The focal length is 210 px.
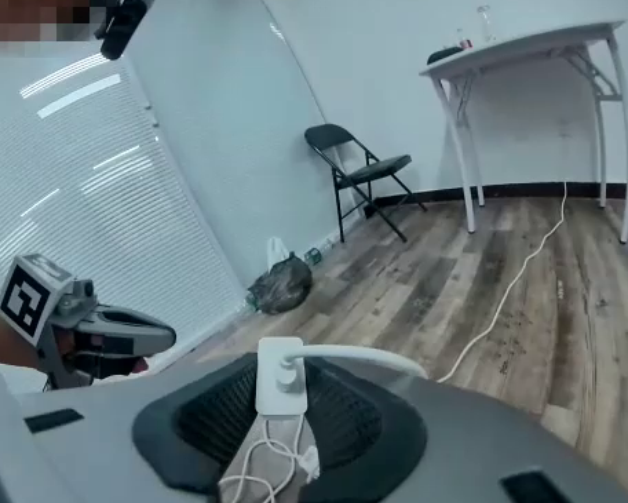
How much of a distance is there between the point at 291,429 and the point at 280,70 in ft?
6.183

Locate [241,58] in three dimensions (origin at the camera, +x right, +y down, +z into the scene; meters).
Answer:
(-0.420, -1.240, 0.986)

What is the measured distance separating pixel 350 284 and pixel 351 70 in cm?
150.3

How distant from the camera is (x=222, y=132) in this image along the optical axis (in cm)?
99.1

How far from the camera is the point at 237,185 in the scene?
3.536 ft

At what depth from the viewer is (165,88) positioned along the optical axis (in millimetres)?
760

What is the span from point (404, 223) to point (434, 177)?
0.436 m

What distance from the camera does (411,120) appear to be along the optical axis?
123.9 centimetres

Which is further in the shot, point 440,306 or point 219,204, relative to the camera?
point 219,204

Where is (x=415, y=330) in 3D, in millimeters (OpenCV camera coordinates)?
(330, 250, 628)

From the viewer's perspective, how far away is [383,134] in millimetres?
1424

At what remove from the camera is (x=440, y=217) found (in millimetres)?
1238

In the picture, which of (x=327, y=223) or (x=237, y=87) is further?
(x=327, y=223)

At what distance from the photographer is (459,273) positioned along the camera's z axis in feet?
2.491

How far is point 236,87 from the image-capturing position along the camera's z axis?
998mm

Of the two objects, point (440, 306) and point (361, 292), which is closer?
point (440, 306)

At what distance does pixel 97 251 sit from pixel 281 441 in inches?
42.26

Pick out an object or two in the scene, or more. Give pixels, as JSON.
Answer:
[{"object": "white charger", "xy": [281, 376]}]
